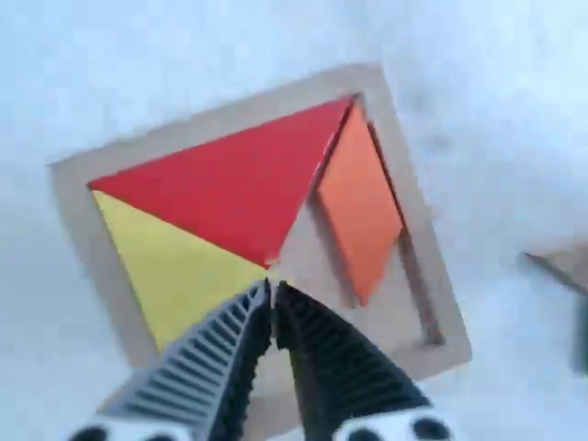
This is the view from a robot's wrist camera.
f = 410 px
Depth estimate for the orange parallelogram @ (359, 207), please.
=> The camera is 155 millimeters from the orange parallelogram @ (359, 207).
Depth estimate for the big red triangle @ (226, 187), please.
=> The camera is 148 millimeters from the big red triangle @ (226, 187).
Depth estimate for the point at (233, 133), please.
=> The camera is 149 millimeters from the point at (233, 133).
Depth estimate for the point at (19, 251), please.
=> The camera is 146 millimeters from the point at (19, 251).
